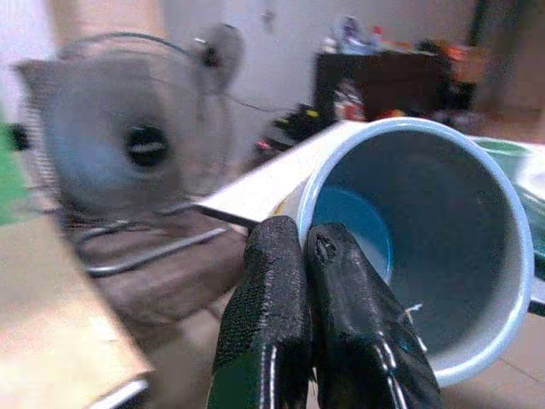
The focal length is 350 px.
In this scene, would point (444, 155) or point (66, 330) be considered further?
point (66, 330)

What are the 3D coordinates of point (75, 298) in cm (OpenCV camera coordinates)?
(-19.5, 9.3, 33.9)

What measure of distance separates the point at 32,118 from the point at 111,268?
13.70 inches

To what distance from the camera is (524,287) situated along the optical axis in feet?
0.310

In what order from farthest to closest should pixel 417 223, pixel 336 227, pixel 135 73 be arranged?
pixel 135 73, pixel 417 223, pixel 336 227

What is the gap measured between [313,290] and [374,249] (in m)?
0.088

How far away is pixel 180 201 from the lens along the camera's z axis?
2.994ft

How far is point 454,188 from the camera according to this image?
0.114m

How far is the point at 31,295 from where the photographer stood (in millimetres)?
346

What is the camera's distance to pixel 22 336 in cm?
29.3

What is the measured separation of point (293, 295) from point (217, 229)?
86.5 cm

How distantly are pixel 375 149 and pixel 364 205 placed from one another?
0.043 meters

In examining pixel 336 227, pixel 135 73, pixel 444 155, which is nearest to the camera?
pixel 336 227

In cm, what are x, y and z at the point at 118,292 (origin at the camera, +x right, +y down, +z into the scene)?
(-32.4, 18.6, 72.4)

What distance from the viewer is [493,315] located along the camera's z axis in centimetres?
9.7

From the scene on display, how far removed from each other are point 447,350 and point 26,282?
0.412 m

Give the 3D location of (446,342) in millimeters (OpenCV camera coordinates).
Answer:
(51, 41, 102)

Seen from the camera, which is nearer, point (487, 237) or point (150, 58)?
point (487, 237)

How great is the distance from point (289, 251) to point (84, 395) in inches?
9.82

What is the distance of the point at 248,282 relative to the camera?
66 millimetres

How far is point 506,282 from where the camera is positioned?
9.9 cm

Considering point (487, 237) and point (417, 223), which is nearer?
point (487, 237)

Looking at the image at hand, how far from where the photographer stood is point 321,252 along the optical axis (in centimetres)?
7.5
